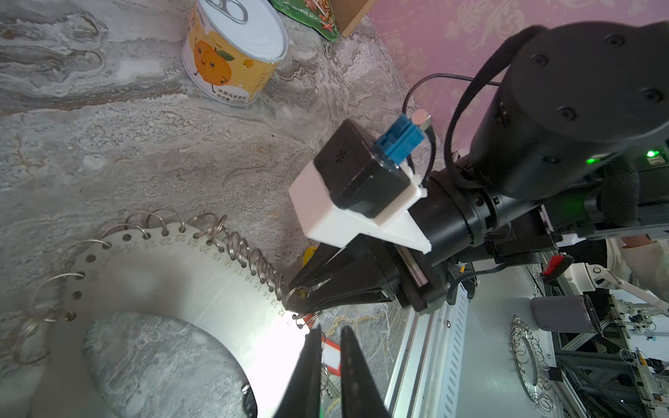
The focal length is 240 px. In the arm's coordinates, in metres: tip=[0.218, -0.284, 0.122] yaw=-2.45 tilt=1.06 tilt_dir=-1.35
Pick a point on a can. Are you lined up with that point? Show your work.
Can: pixel (235, 44)
Going straight down, the gripper lands at: (232, 331)
Offset right in the image ≈ -0.049 m
Offset up in the image ≈ 0.185 m
Image right, in the arm's axes = (cos(yaw), sin(yaw)) = (cos(-2.45), sin(-2.45)) = (-0.770, -0.638)
Image up, in the arm's axes = (-sin(yaw), cos(yaw)) = (0.638, -0.770)
Move = offset right × image right + offset up × image up = -0.049 × (-0.770, -0.638) + 0.185 × (0.638, -0.770) = (0.156, -0.111) m
New position = tip + move = (0.218, -0.284) + (0.156, -0.111) = (0.374, -0.395) m
Distance to move = √(0.156² + (-0.111)²) = 0.191 m
Lined up (within 0.02 m)? 0.191 ≥ 0.02, so no
